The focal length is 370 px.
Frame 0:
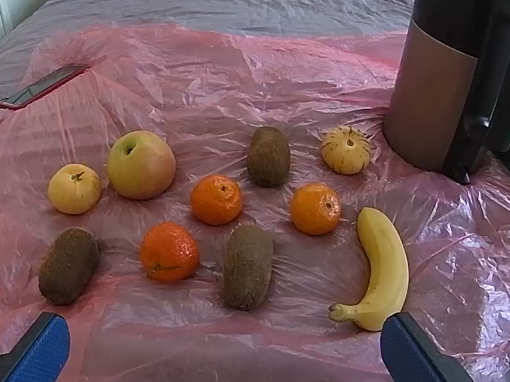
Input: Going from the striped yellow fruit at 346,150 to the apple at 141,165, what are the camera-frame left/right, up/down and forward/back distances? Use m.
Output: 0.201 m left, 0.019 m down and 0.022 m back.
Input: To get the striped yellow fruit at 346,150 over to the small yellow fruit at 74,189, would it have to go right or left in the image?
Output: Left.
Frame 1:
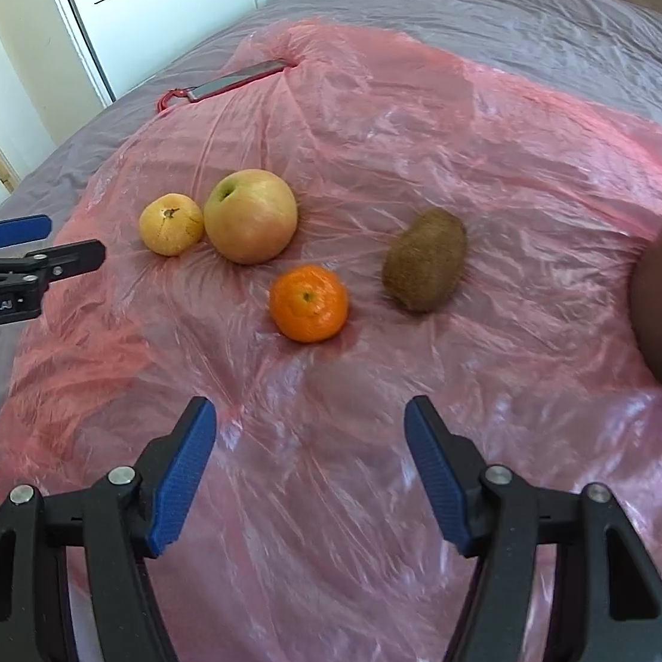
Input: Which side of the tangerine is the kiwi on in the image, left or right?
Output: Right.
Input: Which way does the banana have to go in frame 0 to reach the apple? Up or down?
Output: Up.
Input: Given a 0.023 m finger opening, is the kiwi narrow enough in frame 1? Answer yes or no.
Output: No.
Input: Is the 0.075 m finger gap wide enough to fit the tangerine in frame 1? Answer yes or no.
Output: Yes.
